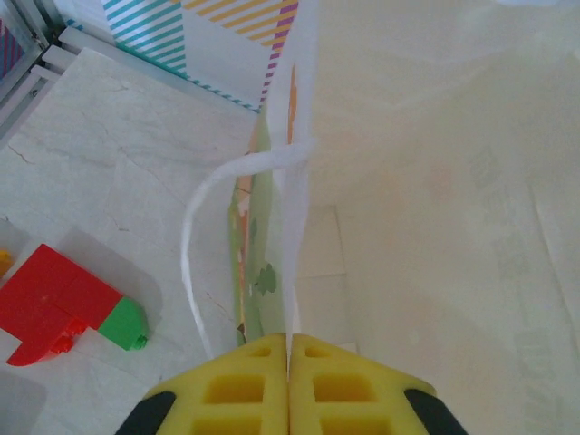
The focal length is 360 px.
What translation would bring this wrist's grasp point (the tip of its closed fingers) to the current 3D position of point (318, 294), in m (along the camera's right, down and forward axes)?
(0.031, 0.037, 0.243)

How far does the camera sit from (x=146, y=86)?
0.370 meters

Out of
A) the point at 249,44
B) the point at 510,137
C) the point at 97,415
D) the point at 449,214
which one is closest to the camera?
the point at 510,137

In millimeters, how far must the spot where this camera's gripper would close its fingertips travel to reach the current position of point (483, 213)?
135

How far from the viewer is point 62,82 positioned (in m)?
0.355

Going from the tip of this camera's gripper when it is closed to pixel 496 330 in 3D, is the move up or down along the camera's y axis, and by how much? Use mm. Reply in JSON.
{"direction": "down", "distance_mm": 19}

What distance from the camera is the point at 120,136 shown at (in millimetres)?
349

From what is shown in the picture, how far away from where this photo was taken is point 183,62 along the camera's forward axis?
0.374 m

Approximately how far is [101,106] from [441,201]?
33.0cm

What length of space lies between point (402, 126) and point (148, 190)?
23.7cm

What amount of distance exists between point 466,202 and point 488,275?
4.0 cm

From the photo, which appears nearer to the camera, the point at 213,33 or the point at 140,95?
the point at 213,33

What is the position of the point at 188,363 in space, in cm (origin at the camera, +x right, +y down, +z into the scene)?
(-8.2, 12.4, 30.3)

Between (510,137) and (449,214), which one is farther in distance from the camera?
(449,214)

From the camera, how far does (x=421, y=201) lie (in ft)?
0.716

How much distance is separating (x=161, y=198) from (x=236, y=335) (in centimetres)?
14.6

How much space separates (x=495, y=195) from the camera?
18.3cm

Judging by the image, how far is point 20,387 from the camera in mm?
275

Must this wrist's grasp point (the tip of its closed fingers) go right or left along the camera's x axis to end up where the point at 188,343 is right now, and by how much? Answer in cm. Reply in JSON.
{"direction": "left", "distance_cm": 8.5}

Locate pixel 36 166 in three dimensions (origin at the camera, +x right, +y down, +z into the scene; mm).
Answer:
(-229, -48, 326)

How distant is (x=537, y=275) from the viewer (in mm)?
153

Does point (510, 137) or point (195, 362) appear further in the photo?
point (195, 362)

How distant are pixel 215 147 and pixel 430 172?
0.725ft

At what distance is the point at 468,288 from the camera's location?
0.189m

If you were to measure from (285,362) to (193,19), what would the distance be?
33.3 centimetres

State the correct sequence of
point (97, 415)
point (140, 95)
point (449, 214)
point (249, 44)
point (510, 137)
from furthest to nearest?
point (140, 95), point (249, 44), point (97, 415), point (449, 214), point (510, 137)

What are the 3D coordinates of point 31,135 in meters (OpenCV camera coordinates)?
(-0.240, -0.079, 0.333)
